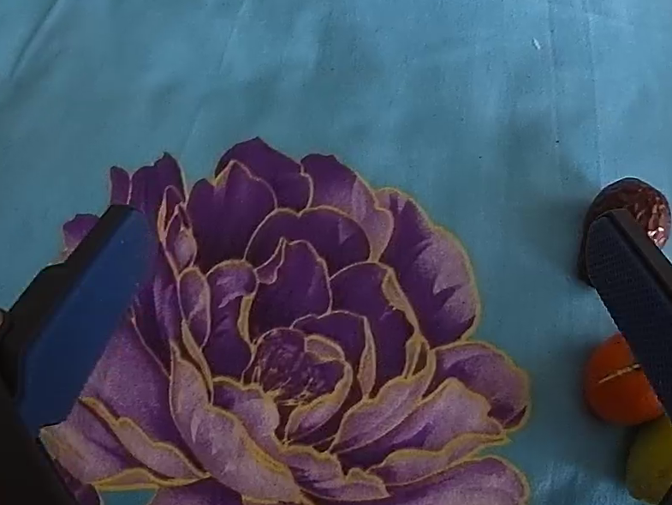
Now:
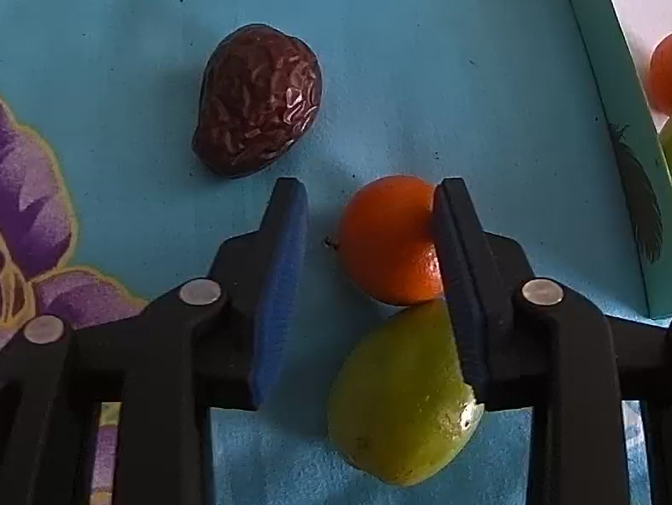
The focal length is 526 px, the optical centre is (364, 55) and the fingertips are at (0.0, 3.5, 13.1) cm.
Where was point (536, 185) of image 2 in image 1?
out of view
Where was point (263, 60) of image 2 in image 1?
[644, 206]
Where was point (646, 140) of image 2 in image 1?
out of view
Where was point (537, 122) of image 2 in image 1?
out of view
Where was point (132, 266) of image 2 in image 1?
[520, 344]
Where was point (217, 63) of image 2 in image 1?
[600, 203]
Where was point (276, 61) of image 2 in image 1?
[652, 207]
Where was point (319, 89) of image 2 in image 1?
[665, 227]
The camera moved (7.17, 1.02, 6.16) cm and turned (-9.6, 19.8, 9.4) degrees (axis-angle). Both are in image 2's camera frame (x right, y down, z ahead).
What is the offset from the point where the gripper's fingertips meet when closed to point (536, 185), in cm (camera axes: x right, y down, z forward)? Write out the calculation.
Same point in image 1: out of view, so can't triangulate
Depth by eye ~ 17.1 cm
Right of the camera ~ 5.9 cm
Down from the camera ~ 4.5 cm
From the fingertips = (right, down, depth) - fingertips = (5.9, 4.5, 17.1) - (0.0, 3.5, 13.1) = (5.9, 1.0, 4.0) cm
Would the fingertips close on that exact spot? no
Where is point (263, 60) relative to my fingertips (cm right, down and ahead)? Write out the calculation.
Same point in image 1: (644, 206)
Lens distortion: too large to triangulate
Depth by eye ~ 14.2 cm
Right of the camera = (x - centre x) * depth / focal length = (263 - 364) * 14.2 / 526 = -2.7 cm
Down from the camera = (y - centre y) * depth / focal length = (60 - 55) * 14.2 / 526 = 0.1 cm
From the fingertips = (right, down, depth) - fingertips = (-2.7, 0.1, 14.2) - (0.0, 3.5, 13.1) = (-2.7, -3.4, 1.1) cm
Would the fingertips close on that exact spot? no
